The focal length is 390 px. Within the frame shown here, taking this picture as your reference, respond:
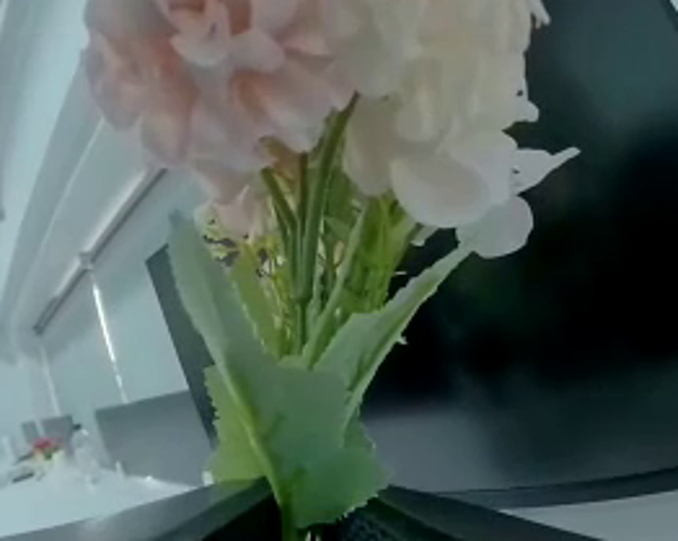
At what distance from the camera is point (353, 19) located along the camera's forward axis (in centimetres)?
7.9

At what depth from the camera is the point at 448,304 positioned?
0.298m

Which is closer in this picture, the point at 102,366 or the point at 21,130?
the point at 21,130

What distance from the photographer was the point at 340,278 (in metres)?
0.099

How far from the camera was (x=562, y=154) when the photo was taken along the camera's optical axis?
23.6cm

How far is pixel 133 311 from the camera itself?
1.464 m

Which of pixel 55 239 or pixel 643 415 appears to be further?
pixel 55 239

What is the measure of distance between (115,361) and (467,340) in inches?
70.77

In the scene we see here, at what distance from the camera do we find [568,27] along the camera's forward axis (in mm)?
220

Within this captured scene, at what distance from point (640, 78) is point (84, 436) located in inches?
61.86

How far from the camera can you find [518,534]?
0.064 m

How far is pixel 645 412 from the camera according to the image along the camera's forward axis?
0.227 meters

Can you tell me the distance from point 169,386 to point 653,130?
4.923 feet

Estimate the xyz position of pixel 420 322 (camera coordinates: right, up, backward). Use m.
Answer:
(0.066, -0.042, -0.313)

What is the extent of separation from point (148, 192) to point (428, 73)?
1427 millimetres

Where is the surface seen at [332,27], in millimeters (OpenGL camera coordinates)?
(-1, 54, -79)

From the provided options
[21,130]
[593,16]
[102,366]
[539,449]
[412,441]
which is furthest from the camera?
[102,366]

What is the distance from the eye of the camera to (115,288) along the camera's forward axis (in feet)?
5.087

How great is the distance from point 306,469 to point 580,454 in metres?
0.270

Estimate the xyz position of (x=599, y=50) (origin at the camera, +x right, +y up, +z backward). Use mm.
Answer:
(171, 142, -212)

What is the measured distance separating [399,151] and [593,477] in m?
0.302

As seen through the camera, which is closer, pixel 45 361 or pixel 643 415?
pixel 643 415

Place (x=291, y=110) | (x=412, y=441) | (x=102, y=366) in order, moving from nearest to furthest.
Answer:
(x=291, y=110), (x=412, y=441), (x=102, y=366)
